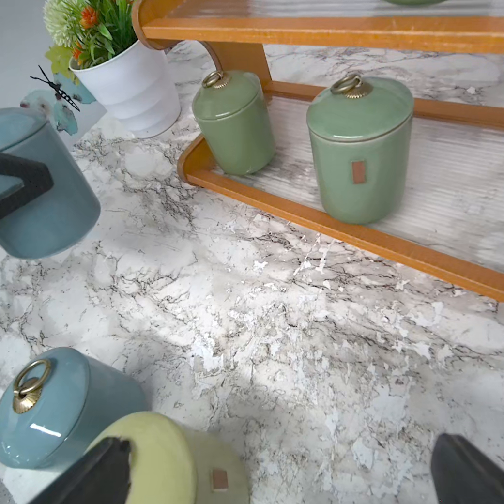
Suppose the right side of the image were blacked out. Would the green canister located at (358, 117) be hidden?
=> Yes
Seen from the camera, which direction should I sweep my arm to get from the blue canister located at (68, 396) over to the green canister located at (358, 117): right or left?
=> Right
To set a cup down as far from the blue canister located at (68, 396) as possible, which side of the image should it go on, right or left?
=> Right
